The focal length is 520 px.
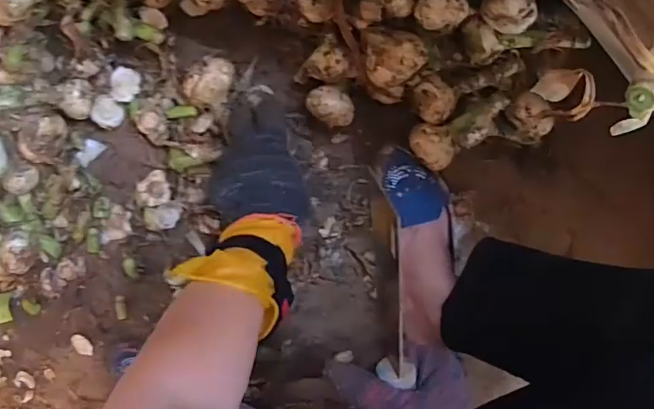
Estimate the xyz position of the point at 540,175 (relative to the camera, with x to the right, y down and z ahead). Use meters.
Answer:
(0.272, -0.037, 0.618)

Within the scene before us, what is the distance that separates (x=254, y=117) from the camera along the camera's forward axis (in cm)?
53.0

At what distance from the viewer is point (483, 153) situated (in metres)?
0.62

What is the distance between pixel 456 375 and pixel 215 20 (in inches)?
17.47

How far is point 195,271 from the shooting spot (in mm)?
409

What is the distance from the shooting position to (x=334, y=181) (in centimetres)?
61.5

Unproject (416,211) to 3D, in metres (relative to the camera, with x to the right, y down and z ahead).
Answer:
(0.102, 0.008, 0.584)

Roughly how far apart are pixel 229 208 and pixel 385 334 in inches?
11.85

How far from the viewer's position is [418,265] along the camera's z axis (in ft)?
1.84

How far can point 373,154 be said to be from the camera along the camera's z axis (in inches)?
24.26

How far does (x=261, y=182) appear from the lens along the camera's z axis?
50.0 centimetres

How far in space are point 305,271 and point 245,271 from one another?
226 mm

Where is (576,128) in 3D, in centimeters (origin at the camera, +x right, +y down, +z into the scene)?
(31.5, -9.3, 59.2)

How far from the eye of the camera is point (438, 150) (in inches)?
21.73

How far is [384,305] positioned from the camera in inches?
25.84

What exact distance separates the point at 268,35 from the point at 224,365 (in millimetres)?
380
